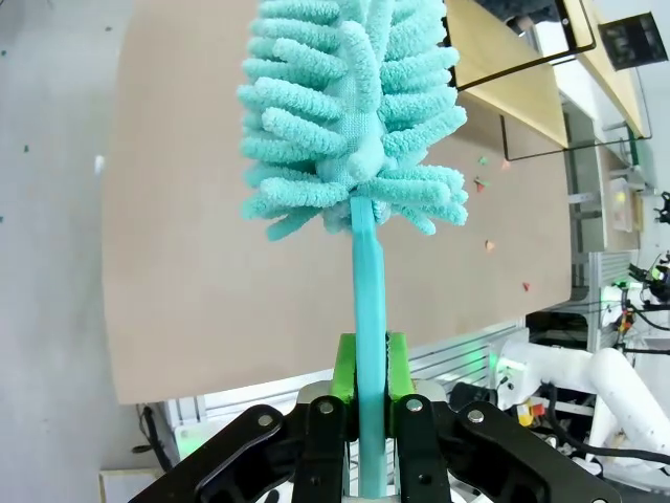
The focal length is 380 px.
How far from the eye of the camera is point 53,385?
3.186 ft

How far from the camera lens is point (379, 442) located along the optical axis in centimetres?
11.0

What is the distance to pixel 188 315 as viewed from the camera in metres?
0.417

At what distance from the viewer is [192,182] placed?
420 millimetres

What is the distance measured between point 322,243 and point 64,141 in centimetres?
109.8

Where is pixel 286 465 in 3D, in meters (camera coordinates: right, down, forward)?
(-0.015, 0.062, 0.100)

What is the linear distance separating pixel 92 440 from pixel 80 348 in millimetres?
336

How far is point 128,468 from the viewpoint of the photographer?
1.099 meters

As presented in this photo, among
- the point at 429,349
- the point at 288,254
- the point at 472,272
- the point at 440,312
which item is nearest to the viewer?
the point at 288,254

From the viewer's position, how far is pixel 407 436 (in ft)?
0.295

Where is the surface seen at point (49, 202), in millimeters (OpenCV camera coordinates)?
(-945, -180, 993)

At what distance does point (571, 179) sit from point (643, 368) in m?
1.817

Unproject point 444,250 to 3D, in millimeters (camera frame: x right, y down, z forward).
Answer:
(196, -11, 668)

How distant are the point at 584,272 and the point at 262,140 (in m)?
3.089

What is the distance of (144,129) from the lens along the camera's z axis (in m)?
0.385

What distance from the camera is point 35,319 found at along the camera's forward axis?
0.949 m

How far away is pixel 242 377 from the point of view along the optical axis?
451 mm

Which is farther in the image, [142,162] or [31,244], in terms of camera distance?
[31,244]

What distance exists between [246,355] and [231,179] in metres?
0.219

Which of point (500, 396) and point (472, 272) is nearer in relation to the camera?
point (472, 272)

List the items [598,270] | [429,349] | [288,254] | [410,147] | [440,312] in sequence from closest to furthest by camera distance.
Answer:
[410,147] < [288,254] < [440,312] < [429,349] < [598,270]

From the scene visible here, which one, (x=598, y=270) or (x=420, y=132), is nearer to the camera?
(x=420, y=132)

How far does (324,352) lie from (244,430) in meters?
0.435
